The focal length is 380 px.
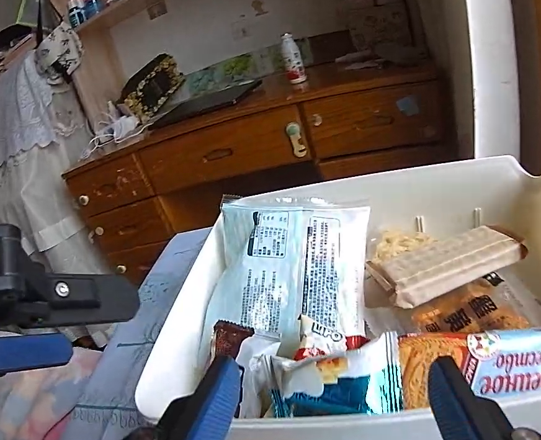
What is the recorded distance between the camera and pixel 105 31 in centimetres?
132.7

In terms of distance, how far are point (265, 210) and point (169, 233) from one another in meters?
0.918

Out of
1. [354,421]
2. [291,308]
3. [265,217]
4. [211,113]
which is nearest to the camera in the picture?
[354,421]

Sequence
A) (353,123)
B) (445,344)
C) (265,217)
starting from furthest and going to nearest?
(353,123)
(265,217)
(445,344)

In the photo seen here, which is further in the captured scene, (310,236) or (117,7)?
(117,7)

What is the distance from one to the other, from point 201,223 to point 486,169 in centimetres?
109.2

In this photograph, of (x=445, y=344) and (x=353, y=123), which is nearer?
(x=445, y=344)

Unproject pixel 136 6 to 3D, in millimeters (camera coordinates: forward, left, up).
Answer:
(1196, 527, 802)

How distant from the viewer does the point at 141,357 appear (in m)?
0.365

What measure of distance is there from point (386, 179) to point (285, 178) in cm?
71.0

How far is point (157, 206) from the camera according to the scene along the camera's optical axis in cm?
113.1

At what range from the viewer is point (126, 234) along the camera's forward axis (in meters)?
1.224

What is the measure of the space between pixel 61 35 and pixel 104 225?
2.317 feet

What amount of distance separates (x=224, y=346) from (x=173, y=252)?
1.071ft

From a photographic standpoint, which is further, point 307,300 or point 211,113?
point 211,113

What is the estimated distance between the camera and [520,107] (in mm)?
576

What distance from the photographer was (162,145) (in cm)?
101.0

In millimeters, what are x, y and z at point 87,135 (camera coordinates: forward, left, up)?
(1332, 722, 339)

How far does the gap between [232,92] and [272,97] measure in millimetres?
214

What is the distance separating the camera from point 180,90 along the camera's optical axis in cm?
145.8

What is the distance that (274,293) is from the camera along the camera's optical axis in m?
0.277

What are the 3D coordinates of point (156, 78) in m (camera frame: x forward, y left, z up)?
(1.314, 0.440, 0.534)

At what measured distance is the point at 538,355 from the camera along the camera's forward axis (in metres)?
0.149
